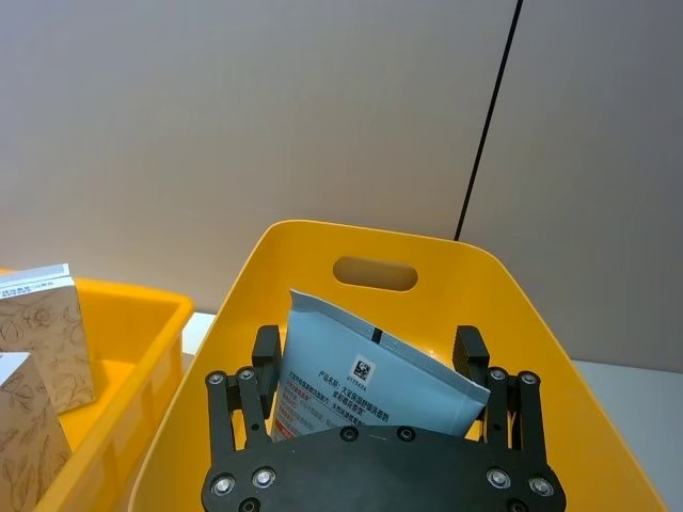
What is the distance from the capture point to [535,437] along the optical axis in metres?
0.128

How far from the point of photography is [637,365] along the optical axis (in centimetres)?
45.1

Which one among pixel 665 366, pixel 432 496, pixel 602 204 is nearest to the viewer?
pixel 432 496

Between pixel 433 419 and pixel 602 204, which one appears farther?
pixel 602 204

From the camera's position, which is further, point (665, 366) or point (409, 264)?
point (665, 366)

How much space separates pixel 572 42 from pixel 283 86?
226mm

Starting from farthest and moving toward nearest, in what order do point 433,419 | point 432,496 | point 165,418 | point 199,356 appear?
point 199,356 > point 165,418 > point 433,419 > point 432,496

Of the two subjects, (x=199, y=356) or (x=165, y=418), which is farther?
(x=199, y=356)

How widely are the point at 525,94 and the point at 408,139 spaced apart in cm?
9.9

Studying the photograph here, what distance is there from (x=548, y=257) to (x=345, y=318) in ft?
1.044

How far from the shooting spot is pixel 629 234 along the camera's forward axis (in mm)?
383

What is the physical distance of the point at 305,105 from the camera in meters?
0.344

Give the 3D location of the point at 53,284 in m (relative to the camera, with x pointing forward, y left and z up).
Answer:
(0.262, 0.182, -0.018)

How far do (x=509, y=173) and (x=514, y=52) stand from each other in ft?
0.314

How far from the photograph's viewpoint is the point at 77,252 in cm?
41.3

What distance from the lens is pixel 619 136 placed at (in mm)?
345

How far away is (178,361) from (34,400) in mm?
113

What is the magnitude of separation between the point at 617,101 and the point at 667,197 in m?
0.104

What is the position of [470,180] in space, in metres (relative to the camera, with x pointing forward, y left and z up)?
(0.373, -0.113, 0.067)

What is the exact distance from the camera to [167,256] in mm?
411

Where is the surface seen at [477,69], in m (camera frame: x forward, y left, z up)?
(0.328, -0.105, 0.147)

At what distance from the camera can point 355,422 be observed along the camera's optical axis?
0.144m

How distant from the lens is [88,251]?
0.412 meters
